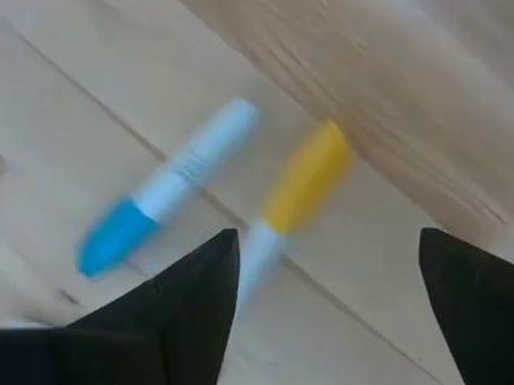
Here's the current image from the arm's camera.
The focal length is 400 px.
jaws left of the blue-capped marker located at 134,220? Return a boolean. False
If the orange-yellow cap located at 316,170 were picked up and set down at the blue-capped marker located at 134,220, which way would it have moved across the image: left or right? Left
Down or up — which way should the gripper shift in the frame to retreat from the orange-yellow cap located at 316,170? Down
